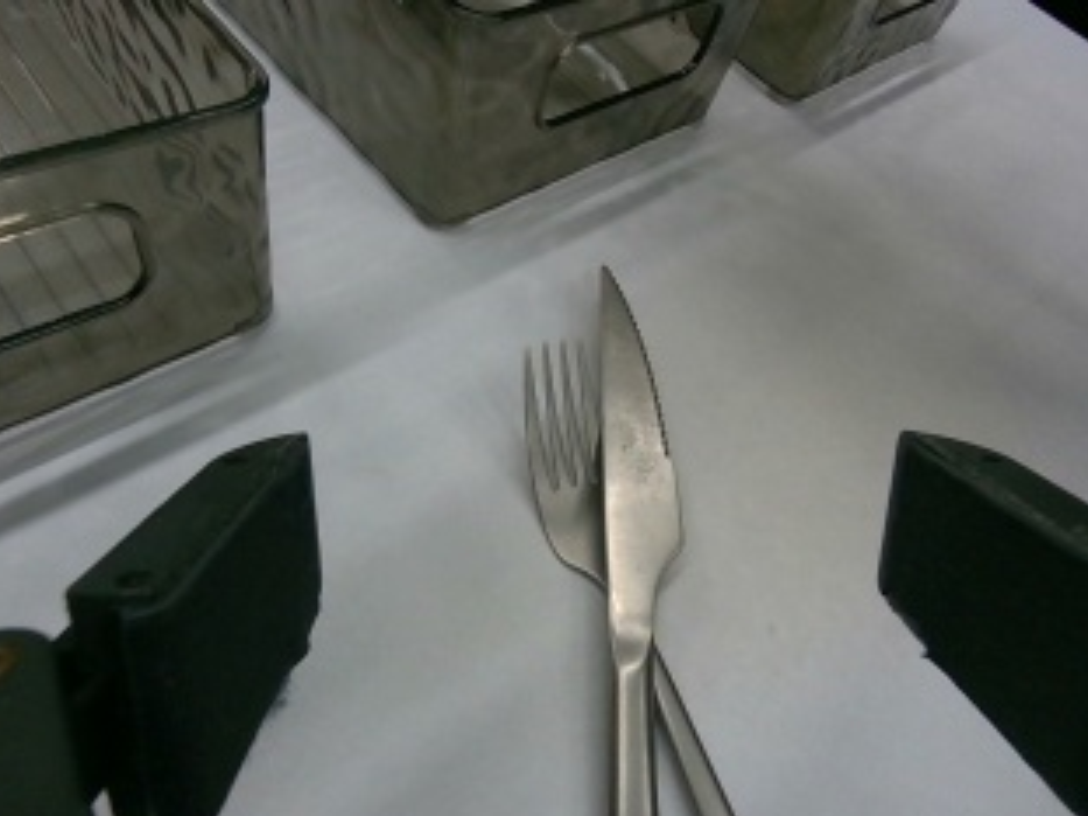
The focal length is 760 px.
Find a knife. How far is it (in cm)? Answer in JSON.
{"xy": [641, 506], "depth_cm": 20.5}
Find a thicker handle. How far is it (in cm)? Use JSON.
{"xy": [631, 691], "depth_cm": 18.2}
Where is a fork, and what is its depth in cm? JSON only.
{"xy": [561, 429], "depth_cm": 22.2}
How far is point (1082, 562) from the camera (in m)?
0.07
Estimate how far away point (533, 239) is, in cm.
26.3
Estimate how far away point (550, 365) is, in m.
0.23
